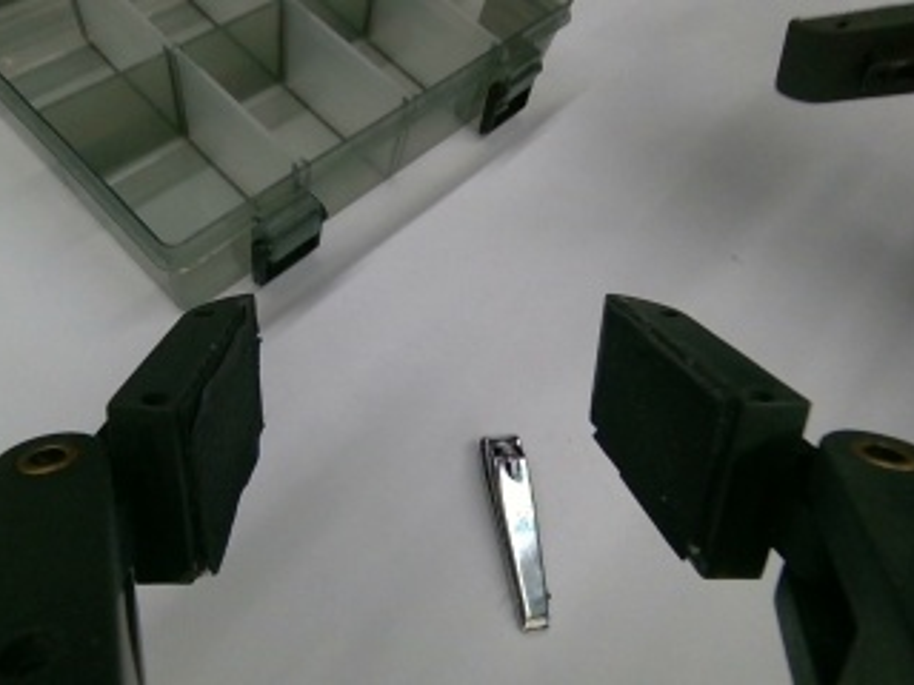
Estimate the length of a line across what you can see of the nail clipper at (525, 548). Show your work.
True size ≈ 5.7 cm
Opposite edges: (498, 437), (545, 628)
Apparent size = √((545 - 498)² + (628 - 437)²) = 197 px
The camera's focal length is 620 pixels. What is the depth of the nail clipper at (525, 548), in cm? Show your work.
Distance = focal length · true size / apparent size = 620 · 5.7 / 197 = 17.9 cm
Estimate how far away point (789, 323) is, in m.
0.247
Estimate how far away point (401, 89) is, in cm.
20.9
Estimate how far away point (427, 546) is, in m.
0.185
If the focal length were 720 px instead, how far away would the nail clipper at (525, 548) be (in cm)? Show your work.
Distance = focal length · true size / apparent size = 720 · 5.7 / 197 = 20.8 cm
